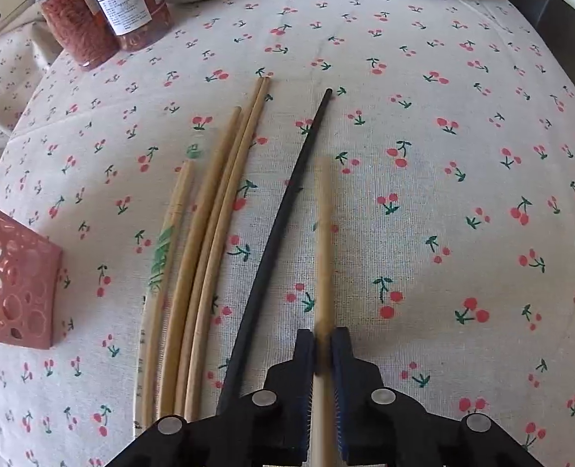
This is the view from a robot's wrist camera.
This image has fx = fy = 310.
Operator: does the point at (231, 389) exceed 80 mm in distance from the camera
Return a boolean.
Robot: True
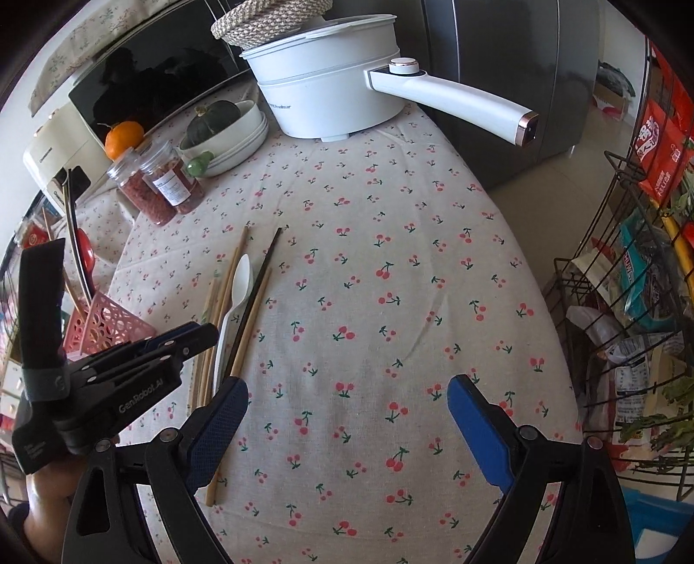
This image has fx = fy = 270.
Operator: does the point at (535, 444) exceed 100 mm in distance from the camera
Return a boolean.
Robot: False
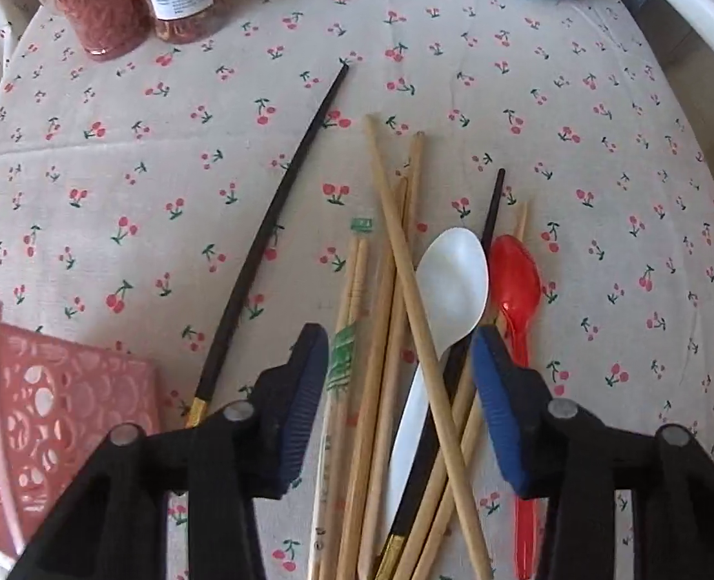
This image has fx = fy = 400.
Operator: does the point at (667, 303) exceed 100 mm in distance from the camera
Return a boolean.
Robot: True
